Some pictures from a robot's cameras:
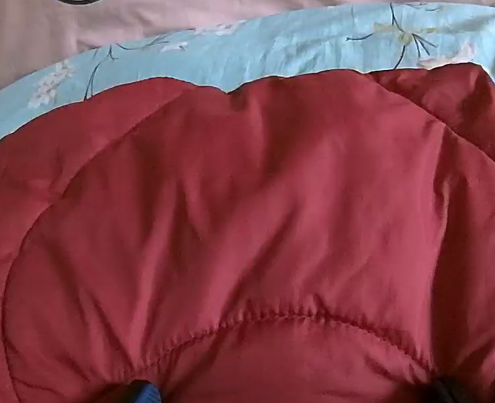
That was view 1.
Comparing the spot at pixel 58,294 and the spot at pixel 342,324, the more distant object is the spot at pixel 58,294.
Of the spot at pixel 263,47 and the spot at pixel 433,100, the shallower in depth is the spot at pixel 433,100.
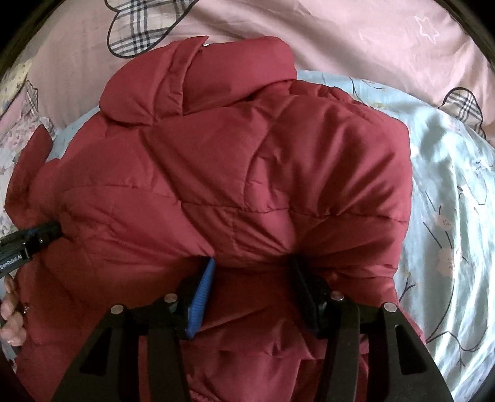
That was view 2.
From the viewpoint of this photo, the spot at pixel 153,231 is 10.6 cm away.
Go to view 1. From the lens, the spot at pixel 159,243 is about 12.9 cm away.
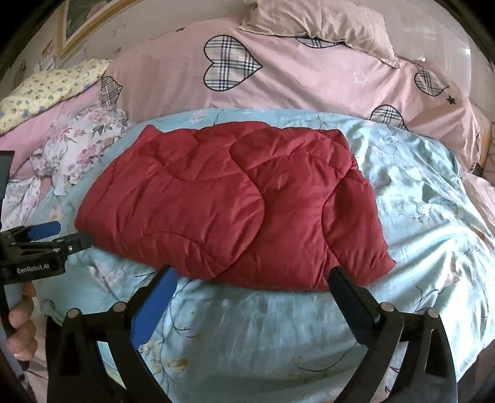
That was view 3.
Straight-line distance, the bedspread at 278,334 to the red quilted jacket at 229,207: 14.7 cm.
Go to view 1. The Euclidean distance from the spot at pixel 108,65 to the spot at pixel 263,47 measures 17.8 cm.
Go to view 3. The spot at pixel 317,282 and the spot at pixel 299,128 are 26.4 cm apart.
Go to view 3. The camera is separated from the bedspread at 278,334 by 17.0 cm.
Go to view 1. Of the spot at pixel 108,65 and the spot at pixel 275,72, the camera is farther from the spot at pixel 108,65.
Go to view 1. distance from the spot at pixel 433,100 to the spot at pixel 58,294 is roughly 16.1 cm
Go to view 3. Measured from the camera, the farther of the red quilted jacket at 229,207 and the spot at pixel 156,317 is the red quilted jacket at 229,207.
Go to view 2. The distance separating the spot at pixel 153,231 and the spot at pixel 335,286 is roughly 11.0 cm.
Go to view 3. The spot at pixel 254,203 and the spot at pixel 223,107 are 52.9 cm apart.
